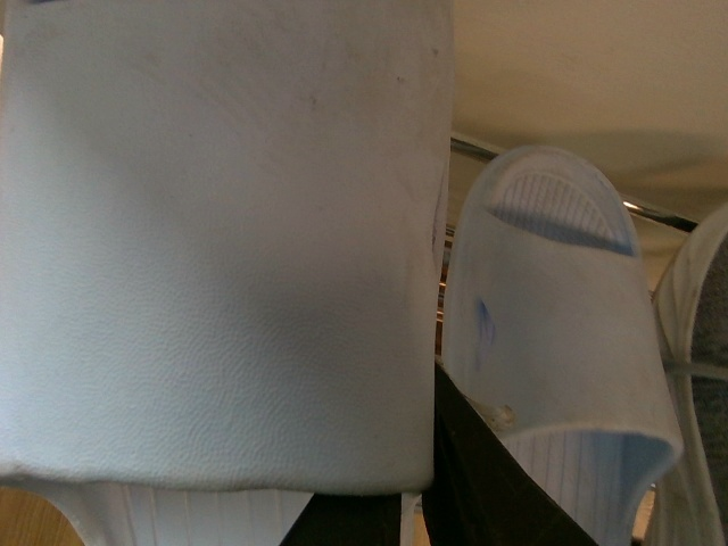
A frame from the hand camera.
Distance from the surface at <412, 60> to the surface at <254, 126>? Round it.
Answer: Straight line: 3 cm.
Say how far the surface at <535, 267> is from the surface at <191, 302>. Round it.
Answer: Roughly 14 cm.
Identify the one closer to the camera: the surface at <655, 427> or the surface at <254, 126>.
Answer: the surface at <254, 126>
